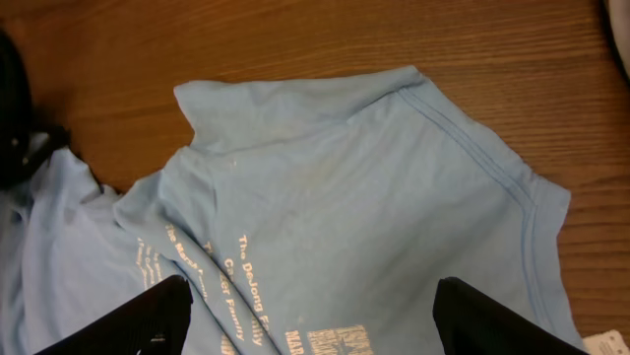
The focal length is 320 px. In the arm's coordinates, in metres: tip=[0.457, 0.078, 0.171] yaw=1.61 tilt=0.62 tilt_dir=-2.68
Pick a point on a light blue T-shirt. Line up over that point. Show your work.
Light blue T-shirt: at (340, 195)
Spot straight below the gripper: (373, 246)
Gap right in the image ≈ -0.028 m
Gap up in the image ≈ 0.043 m
Image right, in the arm's axes = (cos(yaw), sin(yaw)) = (cos(1.61), sin(1.61)) = (-0.039, 0.999)
Image up, in the arm's axes = (-sin(yaw), cos(yaw)) = (-0.999, -0.039)
Move = gap right · image right + gap up · image up = -0.028 · (-0.039, 0.999) + 0.043 · (-0.999, -0.039) = (-0.042, -0.030) m
Target = tip + move = (0.457, 0.078) + (-0.042, -0.030) = (0.415, 0.048) m
Length of the move = √((-0.042)² + (-0.030)²) = 0.052 m
Lined up before moving (within 0.02 m)? 0.052 ≥ 0.02, so no
